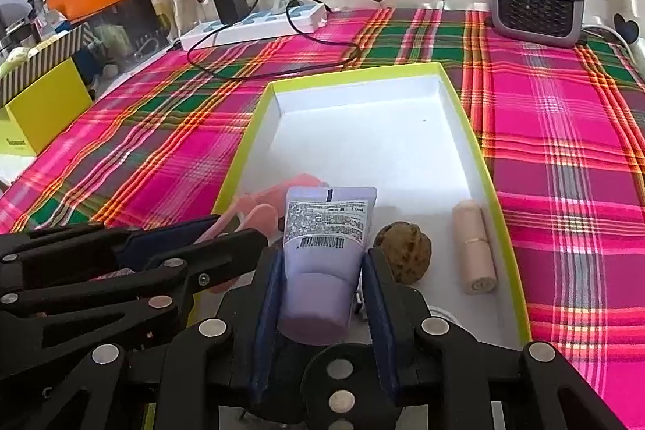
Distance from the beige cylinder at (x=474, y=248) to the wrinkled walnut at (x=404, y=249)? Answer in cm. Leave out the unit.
3.7
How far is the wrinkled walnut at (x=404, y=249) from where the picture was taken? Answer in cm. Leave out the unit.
15.9
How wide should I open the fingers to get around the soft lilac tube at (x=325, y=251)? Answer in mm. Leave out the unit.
24
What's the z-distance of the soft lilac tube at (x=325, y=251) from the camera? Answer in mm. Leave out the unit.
113
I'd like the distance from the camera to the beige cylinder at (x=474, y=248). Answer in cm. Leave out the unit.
16.2
